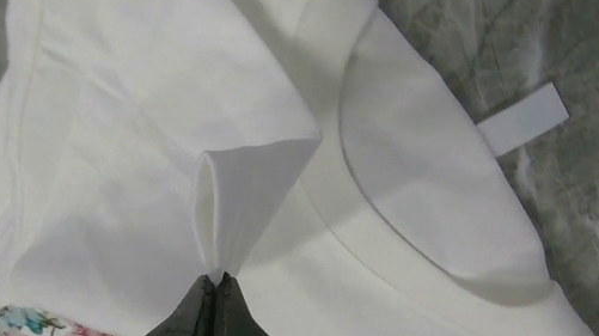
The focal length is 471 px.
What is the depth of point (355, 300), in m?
0.23
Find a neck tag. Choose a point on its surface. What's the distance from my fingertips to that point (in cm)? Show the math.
Where the fingertips would meet: at (217, 288), depth: about 14.9 cm
Neck tag: at (525, 118), depth: about 17.2 cm
Forward = object depth - fingertip depth = 17.2 - 14.9 = 2.3 cm
Right of the fingertips: about 11.3 cm
Down from the fingertips: about -5.9 cm
Total distance = sqrt(forward^2 + right^2 + down^2) = sqrt(2.3^2 + 11.3^2 + (-5.9)^2) = 13.0 cm
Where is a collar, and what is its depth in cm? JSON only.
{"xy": [439, 202], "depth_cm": 19.3}
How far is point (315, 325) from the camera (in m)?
0.24
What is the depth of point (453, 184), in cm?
18.8
